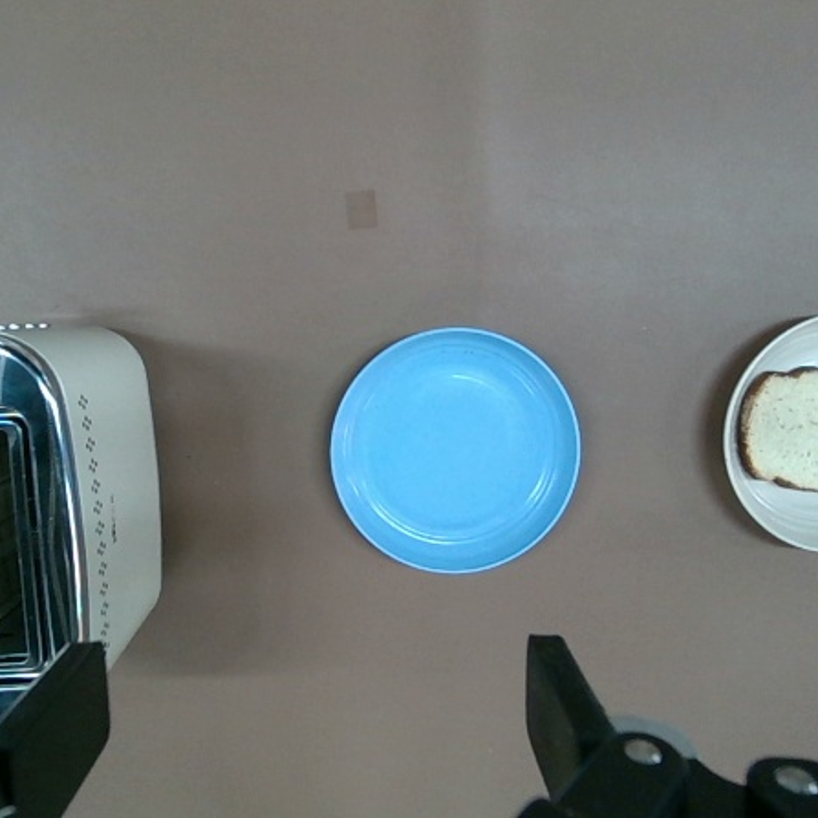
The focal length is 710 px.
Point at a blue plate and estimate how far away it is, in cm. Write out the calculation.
Location: (456, 432)
Edges: (332, 450), (579, 450)
Span in the image = 579 - 332 = 247 px
Actual span ~ 19.7 cm
Distance = focal length * actual span / span in the image = 710 * 19.7 / 247 = 56.6 cm
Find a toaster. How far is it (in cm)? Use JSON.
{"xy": [21, 423], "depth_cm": 39.5}
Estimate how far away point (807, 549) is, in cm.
57.1
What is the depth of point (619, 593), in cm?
60.0
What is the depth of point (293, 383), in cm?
57.6
